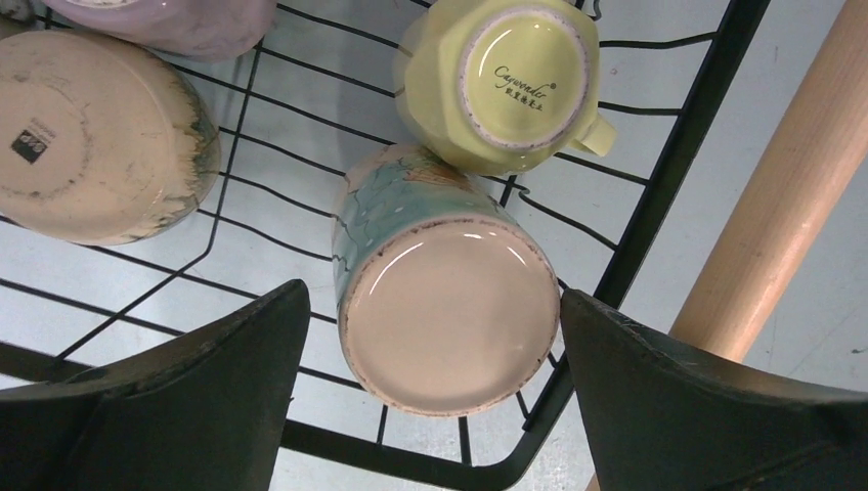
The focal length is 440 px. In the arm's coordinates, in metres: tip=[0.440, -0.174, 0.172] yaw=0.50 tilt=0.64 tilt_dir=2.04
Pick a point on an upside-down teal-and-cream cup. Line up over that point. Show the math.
Upside-down teal-and-cream cup: at (445, 307)
Spot straight below the gripper: (431, 299)
Offset right in the image ≈ 0.005 m
Offset up in the image ≈ 0.001 m
Image right, in the arm's axes = (cos(yaw), sin(yaw)) = (cos(0.50), sin(0.50)) = (0.878, 0.479)
Image up, in the arm's axes = (-sin(yaw), cos(yaw)) = (-0.479, 0.878)
Move = offset right * image right + offset up * image up = 0.005 * (0.878, 0.479) + 0.001 * (-0.479, 0.878) = (0.004, 0.003) m
New position = tip + move = (0.440, -0.174) + (0.004, 0.003) = (0.444, -0.171) m
Distance to move = sqrt(0.004^2 + 0.003^2) = 0.005 m
Lined up already (within 0.02 m)? 0.005 < 0.02, so yes
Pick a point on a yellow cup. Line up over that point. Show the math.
Yellow cup: at (502, 77)
Spot straight below the gripper: (431, 299)
Offset right in the image ≈ 0.026 m
Offset up in the image ≈ 0.073 m
Image right, in the arm's axes = (cos(yaw), sin(yaw)) = (cos(0.50), sin(0.50)) = (0.878, 0.479)
Image up, in the arm's axes = (-sin(yaw), cos(yaw)) = (-0.479, 0.878)
Move = offset right * image right + offset up * image up = 0.026 * (0.878, 0.479) + 0.073 * (-0.479, 0.878) = (-0.012, 0.077) m
New position = tip + move = (0.440, -0.174) + (-0.012, 0.077) = (0.428, -0.097) m
Distance to move = sqrt((-0.012)^2 + 0.077^2) = 0.078 m
Lined up already (within 0.02 m)? 0.078 >= 0.02, so no
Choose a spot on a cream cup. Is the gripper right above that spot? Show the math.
Cream cup: at (92, 133)
Spot straight below the gripper: (431, 299)
Offset right in the image ≈ -0.140 m
Offset up in the image ≈ 0.057 m
Image right, in the arm's axes = (cos(yaw), sin(yaw)) = (cos(0.50), sin(0.50)) = (0.878, 0.479)
Image up, in the arm's axes = (-sin(yaw), cos(yaw)) = (-0.479, 0.878)
Move = offset right * image right + offset up * image up = -0.140 * (0.878, 0.479) + 0.057 * (-0.479, 0.878) = (-0.150, -0.017) m
New position = tip + move = (0.440, -0.174) + (-0.150, -0.017) = (0.290, -0.191) m
Distance to move = sqrt((-0.150)^2 + (-0.017)^2) = 0.151 m
Lined up (within 0.02 m)? 0.151 >= 0.02, so no
